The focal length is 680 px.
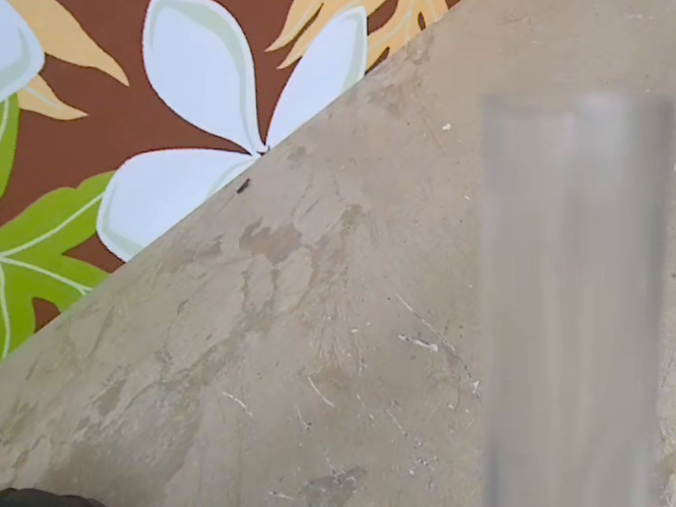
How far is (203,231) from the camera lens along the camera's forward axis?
49.7 centimetres

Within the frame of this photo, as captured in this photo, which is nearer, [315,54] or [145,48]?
[145,48]

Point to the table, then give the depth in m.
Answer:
(310, 401), 0.365 m

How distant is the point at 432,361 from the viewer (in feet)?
1.122

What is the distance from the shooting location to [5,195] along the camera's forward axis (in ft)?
1.607

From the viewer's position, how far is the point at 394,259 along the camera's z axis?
1.306 ft

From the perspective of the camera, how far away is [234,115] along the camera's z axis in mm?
521

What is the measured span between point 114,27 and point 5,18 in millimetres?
51

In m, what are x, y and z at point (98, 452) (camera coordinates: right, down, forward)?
(-0.125, 0.105, 0.419)

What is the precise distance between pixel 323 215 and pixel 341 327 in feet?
0.284

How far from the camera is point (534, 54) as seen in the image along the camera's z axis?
0.449m

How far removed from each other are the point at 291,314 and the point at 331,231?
5.7cm

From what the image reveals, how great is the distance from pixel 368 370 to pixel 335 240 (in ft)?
0.316

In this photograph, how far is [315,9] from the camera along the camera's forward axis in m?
0.511

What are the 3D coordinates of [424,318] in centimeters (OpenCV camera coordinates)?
(4.6, 3.2, 36.2)

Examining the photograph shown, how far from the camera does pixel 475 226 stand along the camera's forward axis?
0.381 metres

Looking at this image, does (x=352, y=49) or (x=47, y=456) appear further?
(x=352, y=49)

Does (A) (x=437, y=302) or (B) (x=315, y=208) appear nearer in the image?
(A) (x=437, y=302)
